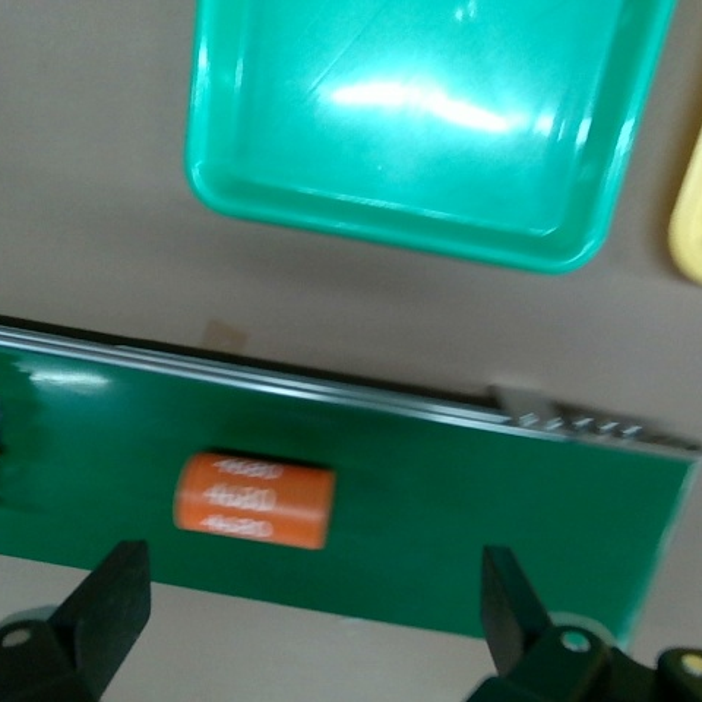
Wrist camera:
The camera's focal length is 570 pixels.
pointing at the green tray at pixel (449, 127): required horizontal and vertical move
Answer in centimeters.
right: 6.8 cm; up: 17.3 cm

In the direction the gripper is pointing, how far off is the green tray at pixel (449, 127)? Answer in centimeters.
roughly 19.5 cm

